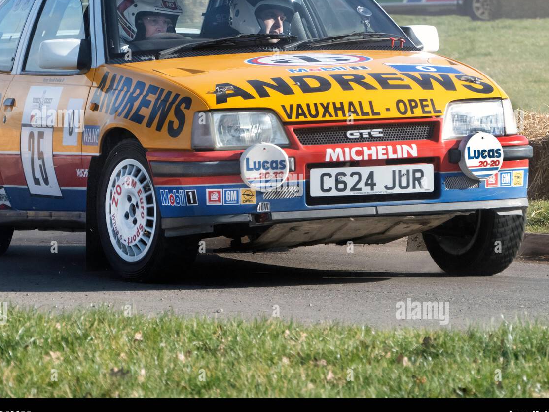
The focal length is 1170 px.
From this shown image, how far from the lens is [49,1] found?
828 cm

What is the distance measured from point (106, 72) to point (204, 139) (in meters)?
1.17

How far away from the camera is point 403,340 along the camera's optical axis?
4987 millimetres

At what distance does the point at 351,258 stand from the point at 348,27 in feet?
5.94

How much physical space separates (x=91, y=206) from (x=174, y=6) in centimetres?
145

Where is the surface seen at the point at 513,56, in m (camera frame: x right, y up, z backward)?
(5.36, 3.34, -26.18)

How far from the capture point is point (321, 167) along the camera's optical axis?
252 inches

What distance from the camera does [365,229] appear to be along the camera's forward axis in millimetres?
6698

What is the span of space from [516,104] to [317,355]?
1465 cm

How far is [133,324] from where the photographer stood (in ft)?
17.7

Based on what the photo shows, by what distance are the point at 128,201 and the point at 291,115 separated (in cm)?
123

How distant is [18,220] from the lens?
27.0 ft

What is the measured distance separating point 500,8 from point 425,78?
2660cm

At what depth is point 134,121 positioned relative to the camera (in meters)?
6.76

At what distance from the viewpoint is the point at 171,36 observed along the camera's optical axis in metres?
7.49

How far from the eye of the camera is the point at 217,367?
15.0 ft

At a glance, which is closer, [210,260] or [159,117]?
[159,117]

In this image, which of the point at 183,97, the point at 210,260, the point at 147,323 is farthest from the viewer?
the point at 210,260

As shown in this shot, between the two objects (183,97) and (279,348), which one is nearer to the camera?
(279,348)

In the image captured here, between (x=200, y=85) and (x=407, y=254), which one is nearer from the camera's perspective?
(x=200, y=85)

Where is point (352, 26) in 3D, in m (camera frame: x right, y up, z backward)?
(0.53, 1.23, -8.00)

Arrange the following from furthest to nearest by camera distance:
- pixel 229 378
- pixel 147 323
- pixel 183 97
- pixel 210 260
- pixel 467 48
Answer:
pixel 467 48
pixel 210 260
pixel 183 97
pixel 147 323
pixel 229 378

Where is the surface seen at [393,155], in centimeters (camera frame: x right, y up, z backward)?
(66, 28, -650)
